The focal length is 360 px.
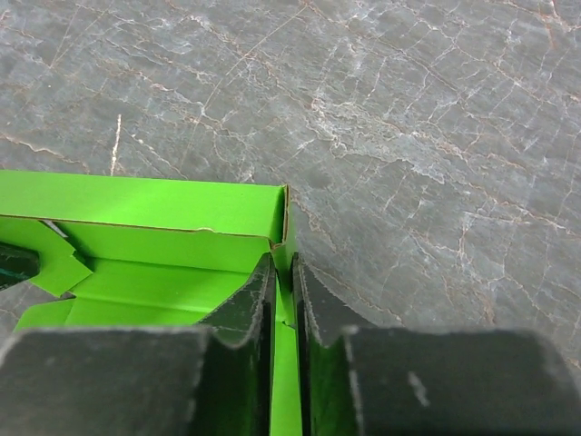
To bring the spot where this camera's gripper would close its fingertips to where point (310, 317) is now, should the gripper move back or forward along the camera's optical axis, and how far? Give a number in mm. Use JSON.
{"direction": "back", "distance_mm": 65}

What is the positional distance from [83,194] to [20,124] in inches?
6.47

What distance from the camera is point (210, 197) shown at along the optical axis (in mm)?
126

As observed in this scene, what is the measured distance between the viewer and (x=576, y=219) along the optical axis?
0.20 meters

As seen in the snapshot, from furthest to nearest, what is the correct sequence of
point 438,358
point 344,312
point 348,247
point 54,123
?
point 54,123 > point 348,247 > point 344,312 > point 438,358

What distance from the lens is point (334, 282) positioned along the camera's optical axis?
0.19 meters

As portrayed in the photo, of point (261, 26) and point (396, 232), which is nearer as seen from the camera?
point (396, 232)

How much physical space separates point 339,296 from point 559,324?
0.11 metres

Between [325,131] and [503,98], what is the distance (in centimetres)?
11.7

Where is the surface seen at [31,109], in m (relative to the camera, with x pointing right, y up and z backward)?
(-0.181, 0.077, -0.246)

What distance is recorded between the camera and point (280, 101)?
0.23 m

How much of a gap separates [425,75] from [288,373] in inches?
8.01

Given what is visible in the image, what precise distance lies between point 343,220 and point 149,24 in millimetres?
211

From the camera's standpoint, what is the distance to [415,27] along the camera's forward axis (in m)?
0.25

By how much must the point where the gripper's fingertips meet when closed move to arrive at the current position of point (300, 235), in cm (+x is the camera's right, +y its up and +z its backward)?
(0.9, 0.8, -5.4)

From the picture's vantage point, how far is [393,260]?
196 millimetres

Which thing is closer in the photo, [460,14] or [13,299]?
[13,299]

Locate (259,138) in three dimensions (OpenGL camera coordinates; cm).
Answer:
(-1.9, 5.1, -22.7)

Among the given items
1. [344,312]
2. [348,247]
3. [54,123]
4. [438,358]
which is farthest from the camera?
[54,123]

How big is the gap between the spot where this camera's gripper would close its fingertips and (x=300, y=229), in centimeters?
5.8

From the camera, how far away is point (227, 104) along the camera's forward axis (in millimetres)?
237

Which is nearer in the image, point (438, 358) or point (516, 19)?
point (438, 358)

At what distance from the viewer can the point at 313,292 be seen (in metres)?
0.10

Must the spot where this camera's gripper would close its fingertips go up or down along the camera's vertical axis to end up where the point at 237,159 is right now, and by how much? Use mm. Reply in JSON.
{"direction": "up", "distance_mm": 55}

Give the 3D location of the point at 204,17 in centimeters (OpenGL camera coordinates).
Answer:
(-6.3, 15.1, -26.5)

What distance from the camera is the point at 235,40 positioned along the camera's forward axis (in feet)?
0.84

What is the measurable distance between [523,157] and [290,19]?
0.18m
